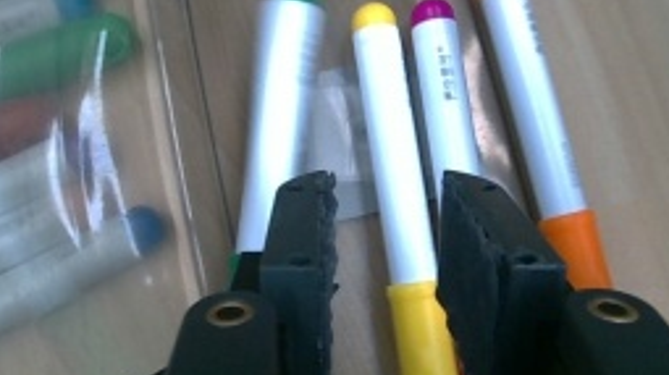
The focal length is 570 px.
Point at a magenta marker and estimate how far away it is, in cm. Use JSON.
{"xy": [444, 98], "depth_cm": 18.0}
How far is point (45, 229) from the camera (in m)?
0.166
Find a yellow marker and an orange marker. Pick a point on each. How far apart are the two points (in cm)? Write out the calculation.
Yellow marker: at (392, 153), depth ≈ 17.5 cm
Orange marker: at (531, 85), depth ≈ 18.5 cm
Gap across the image ≈ 5.2 cm
Depth gap = 18.5 − 17.5 = 1.0 cm
Distance = √(gap across the image² + depth gap²) = √(5.2² + 1.0²) = 5.3 cm
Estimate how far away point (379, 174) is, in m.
0.177
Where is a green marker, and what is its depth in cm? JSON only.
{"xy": [279, 98], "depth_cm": 17.9}
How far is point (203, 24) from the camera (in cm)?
19.4
